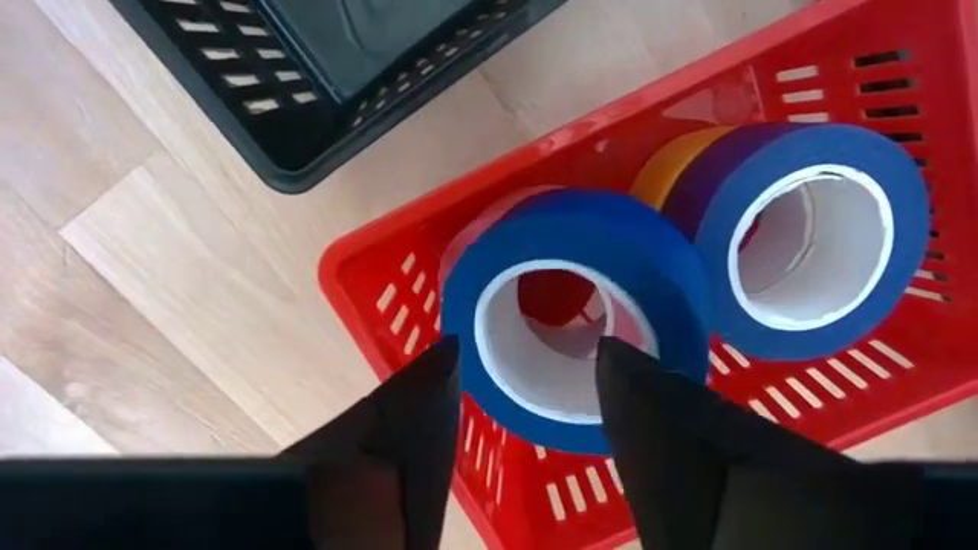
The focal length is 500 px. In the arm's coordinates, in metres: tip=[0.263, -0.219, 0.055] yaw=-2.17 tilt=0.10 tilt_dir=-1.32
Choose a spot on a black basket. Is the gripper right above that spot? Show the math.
Black basket: pixel (225, 46)
Going straight down, the gripper lands at: (518, 312)
Error right in the image ≈ -0.070 m
Error up in the image ≈ 0.067 m
Image right, in the arm's axes = (cos(yaw), sin(yaw)) = (cos(-2.17), sin(-2.17)) = (-0.564, -0.826)
Image up, in the arm's axes = (-sin(yaw), cos(yaw)) = (0.826, -0.564)
Move = error right × image right + error up × image up = -0.070 × (-0.564, -0.826) + 0.067 × (0.826, -0.564) = (0.095, 0.020) m
Goal = tip + move = (0.263, -0.219) + (0.095, 0.020) = (0.358, -0.199) m
Distance to move = √(0.095² + 0.020²) = 0.097 m
Lined up (within 0.02 m)? 0.097 ≥ 0.02, so no
